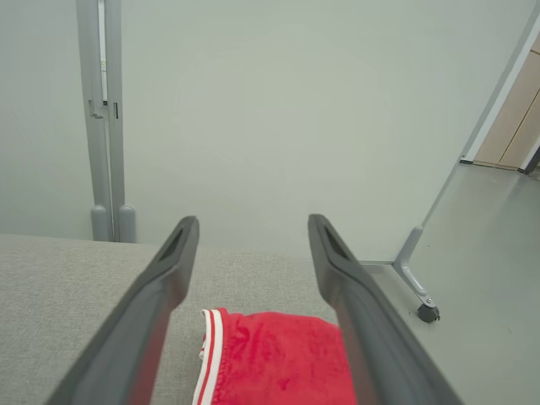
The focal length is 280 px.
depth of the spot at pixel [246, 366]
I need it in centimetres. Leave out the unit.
22.7
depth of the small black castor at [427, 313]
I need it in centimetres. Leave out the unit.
103.4
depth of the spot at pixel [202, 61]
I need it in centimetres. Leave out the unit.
50.8
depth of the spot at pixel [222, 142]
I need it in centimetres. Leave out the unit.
60.7
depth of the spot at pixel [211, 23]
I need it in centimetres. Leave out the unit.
47.9
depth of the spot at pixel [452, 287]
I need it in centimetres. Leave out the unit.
118.7
